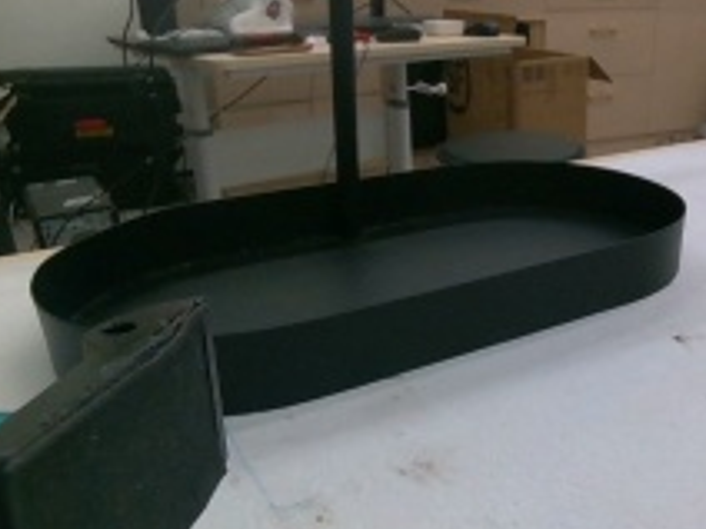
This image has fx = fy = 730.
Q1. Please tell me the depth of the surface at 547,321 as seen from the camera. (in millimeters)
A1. 286 millimeters.

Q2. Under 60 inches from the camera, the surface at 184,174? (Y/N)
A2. N.

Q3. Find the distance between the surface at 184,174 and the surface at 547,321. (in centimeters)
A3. 235.5 centimeters.

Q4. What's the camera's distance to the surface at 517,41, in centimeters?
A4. 174.5 centimeters.

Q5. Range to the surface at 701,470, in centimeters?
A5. 19.7 centimeters.

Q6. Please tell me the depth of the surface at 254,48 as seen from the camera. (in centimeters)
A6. 150.1 centimeters.

